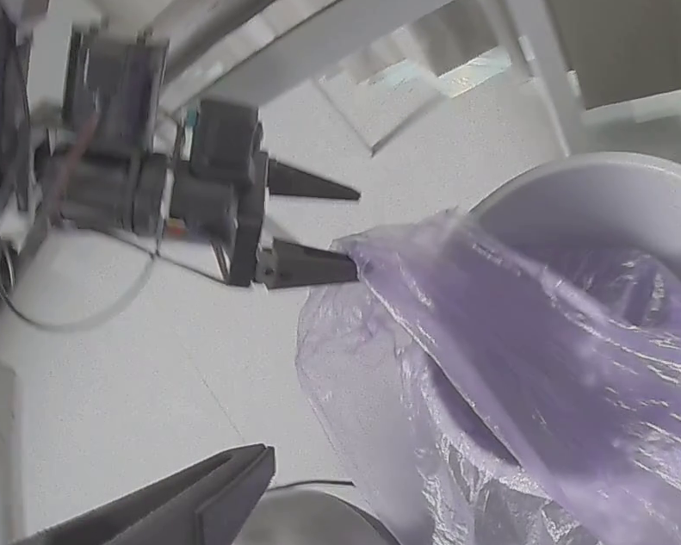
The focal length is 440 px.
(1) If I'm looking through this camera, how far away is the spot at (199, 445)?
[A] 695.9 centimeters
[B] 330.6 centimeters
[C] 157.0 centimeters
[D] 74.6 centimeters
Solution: [D]
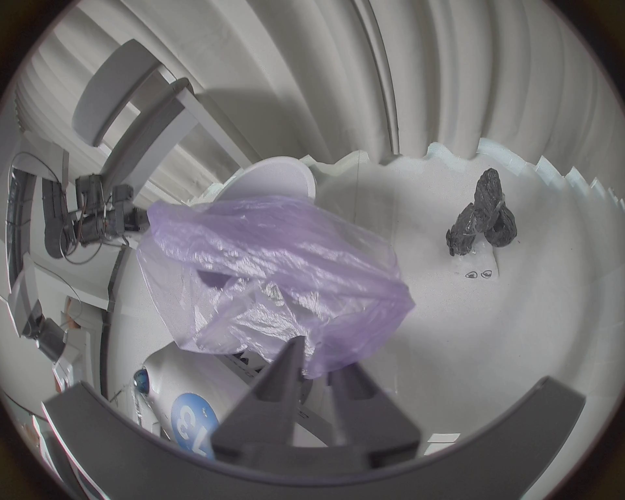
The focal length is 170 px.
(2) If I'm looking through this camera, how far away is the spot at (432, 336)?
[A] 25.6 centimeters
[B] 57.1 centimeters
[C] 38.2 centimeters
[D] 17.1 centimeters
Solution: [A]
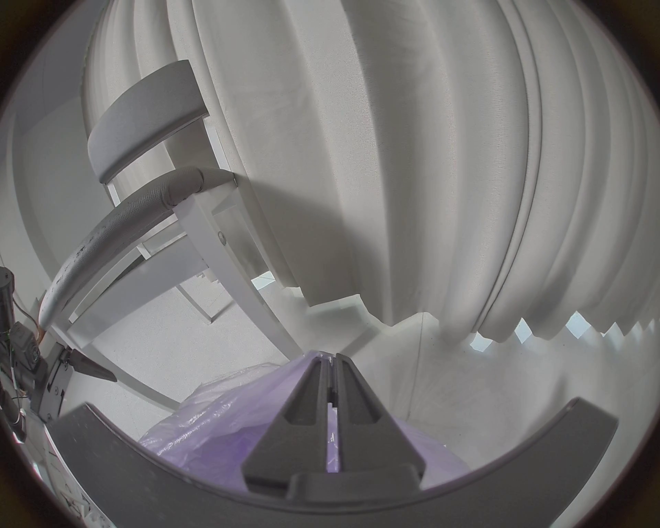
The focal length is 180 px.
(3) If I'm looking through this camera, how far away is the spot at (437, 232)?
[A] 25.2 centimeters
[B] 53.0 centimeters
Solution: [A]
